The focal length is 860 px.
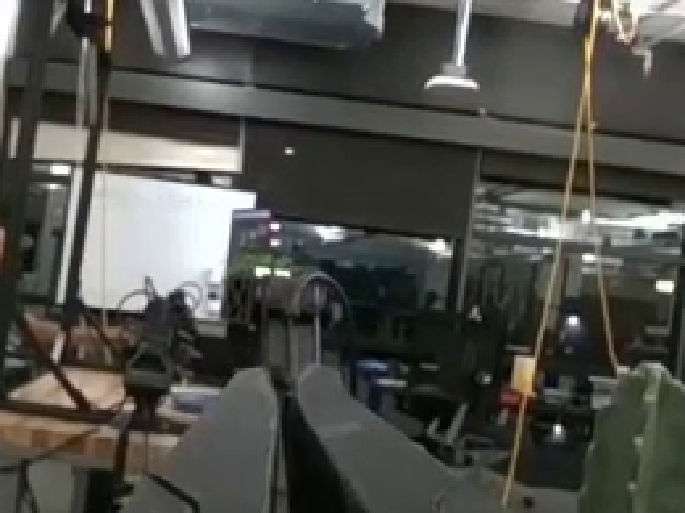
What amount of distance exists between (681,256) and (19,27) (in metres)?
3.971

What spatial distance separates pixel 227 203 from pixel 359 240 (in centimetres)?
80.3

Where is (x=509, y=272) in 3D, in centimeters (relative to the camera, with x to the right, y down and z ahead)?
(94.6, 9.5, 517.8)

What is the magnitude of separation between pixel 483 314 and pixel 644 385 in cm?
456.2

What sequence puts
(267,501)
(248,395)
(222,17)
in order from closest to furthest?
(267,501) → (248,395) → (222,17)

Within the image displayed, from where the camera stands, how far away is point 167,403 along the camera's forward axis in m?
2.060

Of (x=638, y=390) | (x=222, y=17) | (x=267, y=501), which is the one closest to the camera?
(x=267, y=501)

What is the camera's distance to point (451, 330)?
5097 millimetres

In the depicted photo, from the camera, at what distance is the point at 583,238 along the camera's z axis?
522.9 centimetres

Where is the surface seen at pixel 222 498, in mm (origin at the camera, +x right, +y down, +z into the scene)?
(-10, 20, 70)

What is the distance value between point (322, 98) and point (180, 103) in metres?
0.855

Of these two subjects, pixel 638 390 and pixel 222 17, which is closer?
pixel 638 390

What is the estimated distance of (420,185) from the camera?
17.058 feet

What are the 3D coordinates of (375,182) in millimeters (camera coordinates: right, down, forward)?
(174, -434, 5177)

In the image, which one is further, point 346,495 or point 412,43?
point 412,43

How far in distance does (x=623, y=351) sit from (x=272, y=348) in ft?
16.347

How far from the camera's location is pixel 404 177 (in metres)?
5.193

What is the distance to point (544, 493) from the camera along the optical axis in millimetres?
4995

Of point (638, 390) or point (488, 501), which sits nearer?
point (488, 501)

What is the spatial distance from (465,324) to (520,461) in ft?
2.690

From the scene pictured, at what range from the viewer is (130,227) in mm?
4916

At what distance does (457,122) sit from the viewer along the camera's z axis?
522.2cm

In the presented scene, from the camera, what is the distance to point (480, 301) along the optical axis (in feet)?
16.885
